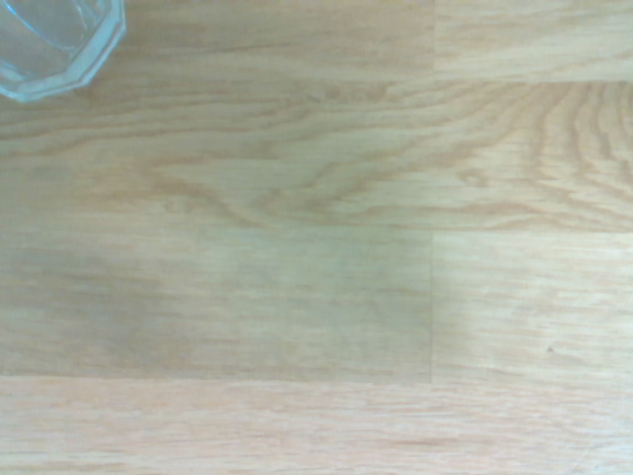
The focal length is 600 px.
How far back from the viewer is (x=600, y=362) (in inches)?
7.85

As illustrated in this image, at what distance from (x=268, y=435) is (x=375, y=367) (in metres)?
0.042

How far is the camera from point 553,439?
199mm

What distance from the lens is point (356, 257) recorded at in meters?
0.202

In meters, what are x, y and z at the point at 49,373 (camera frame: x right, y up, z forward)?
(-0.089, -0.045, 0.203)

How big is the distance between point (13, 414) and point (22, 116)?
0.101 meters

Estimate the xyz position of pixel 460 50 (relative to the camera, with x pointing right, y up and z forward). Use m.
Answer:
(0.049, 0.064, 0.204)

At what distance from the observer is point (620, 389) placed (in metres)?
0.199

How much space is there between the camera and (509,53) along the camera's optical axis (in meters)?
0.204

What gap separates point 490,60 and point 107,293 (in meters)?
0.151

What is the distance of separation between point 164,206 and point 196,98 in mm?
38

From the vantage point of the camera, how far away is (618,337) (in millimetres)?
200

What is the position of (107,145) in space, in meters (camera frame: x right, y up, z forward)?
(-0.071, 0.032, 0.205)

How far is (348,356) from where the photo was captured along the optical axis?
20.1cm

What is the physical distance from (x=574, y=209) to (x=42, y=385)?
18.7 centimetres

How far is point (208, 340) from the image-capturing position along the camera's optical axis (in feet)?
0.662

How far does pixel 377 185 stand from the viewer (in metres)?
0.203
